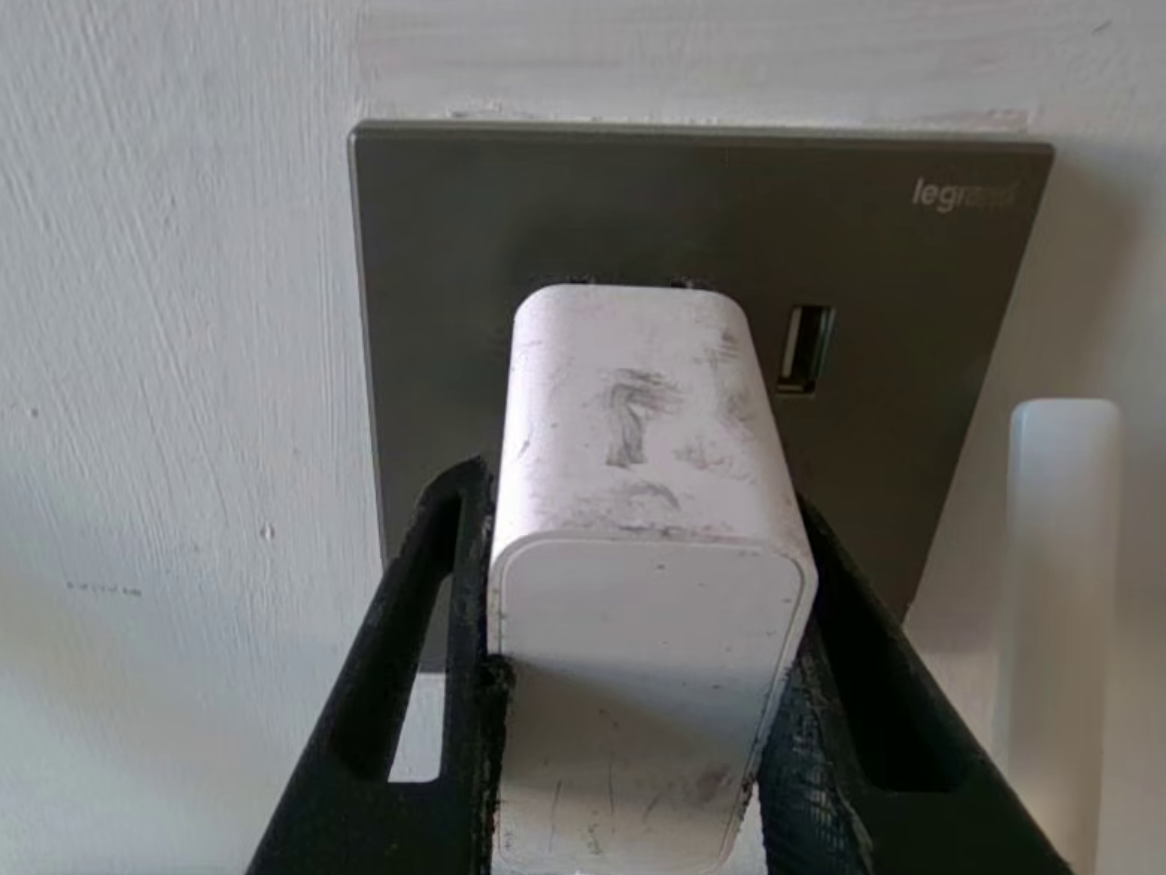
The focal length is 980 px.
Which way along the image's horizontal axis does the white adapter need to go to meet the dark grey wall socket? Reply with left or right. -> Right
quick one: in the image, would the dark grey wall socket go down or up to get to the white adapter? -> Down
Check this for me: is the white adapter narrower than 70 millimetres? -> Yes
